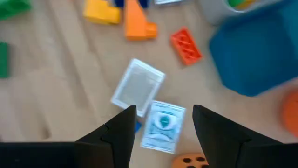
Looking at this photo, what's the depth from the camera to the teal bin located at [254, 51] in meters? The teal bin located at [254, 51] sits about 0.301 metres away.
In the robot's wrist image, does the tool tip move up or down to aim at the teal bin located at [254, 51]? Up, as the camera sees it.
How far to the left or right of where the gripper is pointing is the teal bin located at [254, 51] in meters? Looks like 0.200 metres right.
